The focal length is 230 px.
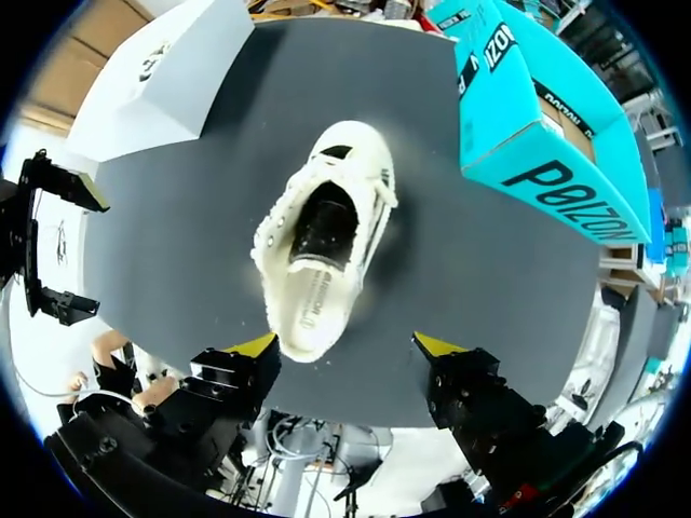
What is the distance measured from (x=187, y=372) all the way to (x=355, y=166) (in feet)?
1.28

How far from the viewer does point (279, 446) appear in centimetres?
67.8

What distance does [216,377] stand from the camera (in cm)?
6.5

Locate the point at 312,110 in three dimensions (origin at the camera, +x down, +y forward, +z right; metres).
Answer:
(-0.195, 0.258, -0.046)

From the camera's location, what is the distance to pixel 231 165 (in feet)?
0.86

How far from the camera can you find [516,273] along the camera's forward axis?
0.26 meters

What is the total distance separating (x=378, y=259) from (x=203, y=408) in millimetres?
231

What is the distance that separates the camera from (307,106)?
25.8 cm

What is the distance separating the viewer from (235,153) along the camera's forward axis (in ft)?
0.86

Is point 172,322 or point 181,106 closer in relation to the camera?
point 181,106

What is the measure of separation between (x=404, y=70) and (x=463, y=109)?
0.360 feet

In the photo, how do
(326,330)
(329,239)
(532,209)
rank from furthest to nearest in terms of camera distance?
(532,209), (326,330), (329,239)

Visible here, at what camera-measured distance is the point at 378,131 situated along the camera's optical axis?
0.844ft

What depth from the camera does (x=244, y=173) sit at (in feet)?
0.86

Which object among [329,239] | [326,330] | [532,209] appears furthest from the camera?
[532,209]

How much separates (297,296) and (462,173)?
0.810 feet

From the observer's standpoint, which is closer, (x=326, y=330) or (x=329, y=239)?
(x=329, y=239)

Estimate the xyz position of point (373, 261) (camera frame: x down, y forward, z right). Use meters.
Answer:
(0.006, 0.262, 0.030)

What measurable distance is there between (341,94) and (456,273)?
0.927 ft

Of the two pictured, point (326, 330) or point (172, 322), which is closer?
point (326, 330)

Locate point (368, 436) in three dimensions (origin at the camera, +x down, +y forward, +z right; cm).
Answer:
(78.3, 76.4, 9.4)

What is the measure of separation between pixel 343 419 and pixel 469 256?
0.929 feet

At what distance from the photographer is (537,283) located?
258 mm
